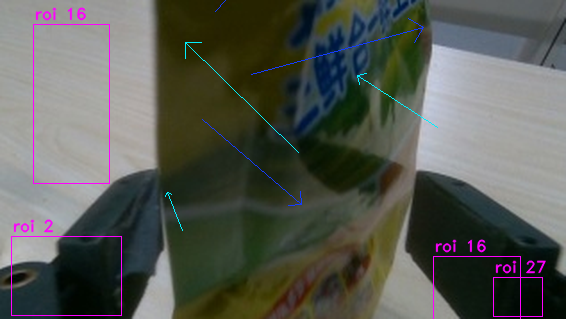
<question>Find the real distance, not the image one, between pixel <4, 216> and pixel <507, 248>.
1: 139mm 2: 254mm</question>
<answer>2: 254mm</answer>
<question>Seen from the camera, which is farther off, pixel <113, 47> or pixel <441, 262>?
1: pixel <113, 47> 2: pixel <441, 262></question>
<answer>1: pixel <113, 47></answer>
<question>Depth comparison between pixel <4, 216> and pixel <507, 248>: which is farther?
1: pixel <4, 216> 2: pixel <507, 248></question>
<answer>1: pixel <4, 216></answer>
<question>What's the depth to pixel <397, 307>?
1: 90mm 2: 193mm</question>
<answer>2: 193mm</answer>
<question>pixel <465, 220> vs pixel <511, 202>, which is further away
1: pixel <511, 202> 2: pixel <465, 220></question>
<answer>1: pixel <511, 202></answer>
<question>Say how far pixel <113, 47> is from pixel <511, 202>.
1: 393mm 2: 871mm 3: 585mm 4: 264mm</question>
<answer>1: 393mm</answer>
